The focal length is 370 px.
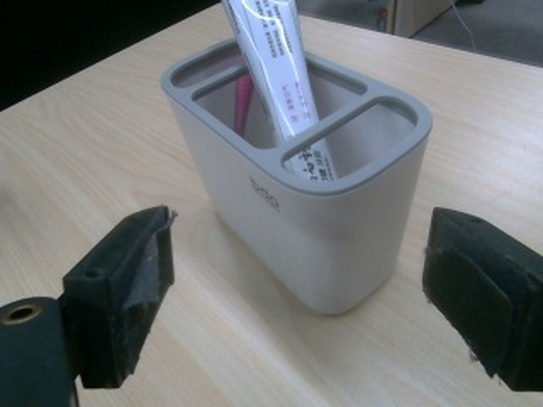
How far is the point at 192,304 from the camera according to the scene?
0.242m

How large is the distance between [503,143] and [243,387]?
0.273 m

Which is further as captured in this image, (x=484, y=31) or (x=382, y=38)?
(x=484, y=31)

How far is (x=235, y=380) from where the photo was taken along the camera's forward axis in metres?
0.207

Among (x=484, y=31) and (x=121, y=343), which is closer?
(x=121, y=343)

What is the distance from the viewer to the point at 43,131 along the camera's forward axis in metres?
0.407

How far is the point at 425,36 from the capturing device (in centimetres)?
171.1

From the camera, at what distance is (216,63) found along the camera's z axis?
0.232 metres

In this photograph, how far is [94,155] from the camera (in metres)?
0.365

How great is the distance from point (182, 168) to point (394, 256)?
20.2cm

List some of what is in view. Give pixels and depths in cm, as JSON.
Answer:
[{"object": "white tube", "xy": [279, 77], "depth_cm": 19.1}, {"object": "white holder", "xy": [304, 221], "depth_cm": 15.7}]

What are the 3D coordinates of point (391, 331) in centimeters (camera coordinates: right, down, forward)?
(6.9, 7.4, 21.5)

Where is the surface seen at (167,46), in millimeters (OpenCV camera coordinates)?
(-145, -219, 509)

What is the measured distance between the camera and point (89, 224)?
0.992ft

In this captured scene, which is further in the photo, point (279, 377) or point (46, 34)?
point (46, 34)

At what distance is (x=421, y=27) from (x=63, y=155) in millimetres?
1813

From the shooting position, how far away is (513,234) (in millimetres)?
247

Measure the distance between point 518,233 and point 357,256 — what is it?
0.140 meters
